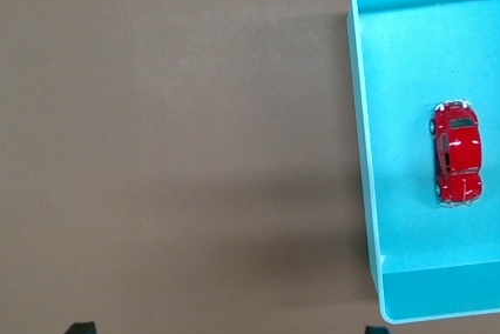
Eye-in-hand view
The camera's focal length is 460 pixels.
Actual length of the toy seen at <453, 126>, please. In centimetres, please.
11.0

